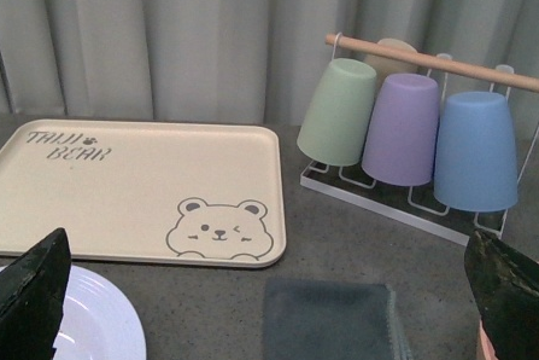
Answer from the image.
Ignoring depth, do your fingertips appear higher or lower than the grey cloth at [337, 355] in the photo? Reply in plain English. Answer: In the photo, the fingertips appear higher than the grey cloth at [337, 355].
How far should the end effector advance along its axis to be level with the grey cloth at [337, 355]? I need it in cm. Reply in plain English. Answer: Looking down the gripper's axis, the fingertips are behind the grey cloth by 17.7 cm.
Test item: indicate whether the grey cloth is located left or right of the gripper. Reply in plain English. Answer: Horizontally, the grey cloth is offset from the gripper to the right.
